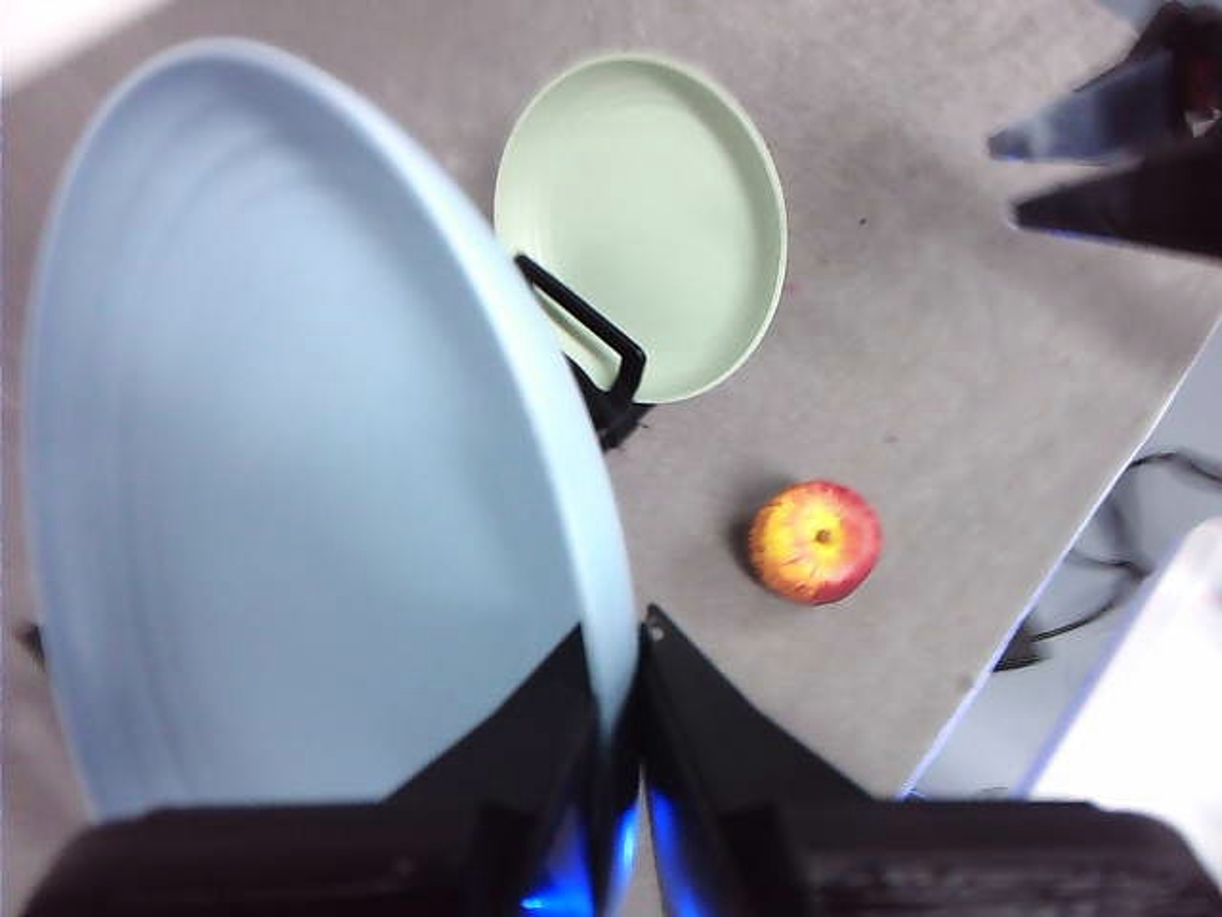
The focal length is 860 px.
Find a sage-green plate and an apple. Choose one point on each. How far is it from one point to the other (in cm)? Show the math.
Sage-green plate: at (638, 186), depth ≈ 51.3 cm
Apple: at (816, 535), depth ≈ 48.4 cm
Difference across the image ≈ 22.7 cm
Depth difference = 51.3 − 48.4 = 2.9 cm
Total distance = √(difference across the image² + depth difference²) = √(22.7² + 2.9²) = 22.9 cm
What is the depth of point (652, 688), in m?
0.10
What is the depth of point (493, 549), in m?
0.15
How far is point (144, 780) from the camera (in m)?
0.22
